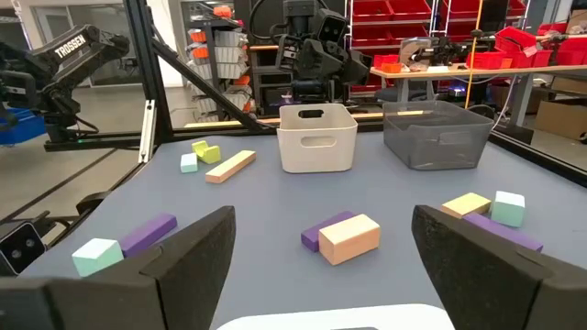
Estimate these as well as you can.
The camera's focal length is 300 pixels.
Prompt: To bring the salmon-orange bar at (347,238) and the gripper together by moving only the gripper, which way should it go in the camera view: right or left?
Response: right

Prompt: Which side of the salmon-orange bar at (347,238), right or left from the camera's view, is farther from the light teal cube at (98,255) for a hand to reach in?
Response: right

